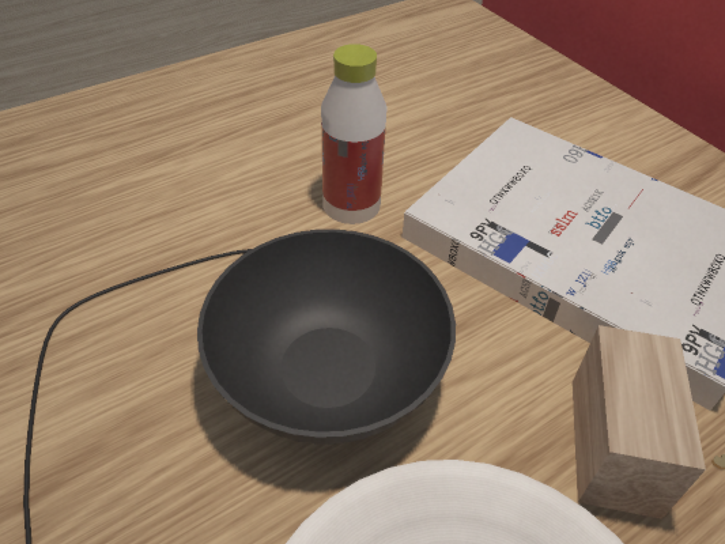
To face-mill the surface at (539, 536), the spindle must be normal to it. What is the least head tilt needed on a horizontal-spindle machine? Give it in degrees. Approximately 69°.
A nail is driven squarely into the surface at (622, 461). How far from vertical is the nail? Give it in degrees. Approximately 89°.
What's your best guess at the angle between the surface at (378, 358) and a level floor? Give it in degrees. Approximately 8°.
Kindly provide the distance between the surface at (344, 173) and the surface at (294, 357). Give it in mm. Approximately 145 millimetres.
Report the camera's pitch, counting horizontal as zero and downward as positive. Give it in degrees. Approximately 48°.
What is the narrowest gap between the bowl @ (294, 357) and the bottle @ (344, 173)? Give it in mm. Approximately 62 millimetres.
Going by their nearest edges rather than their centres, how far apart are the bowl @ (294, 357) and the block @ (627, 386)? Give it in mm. Approximately 82 millimetres.
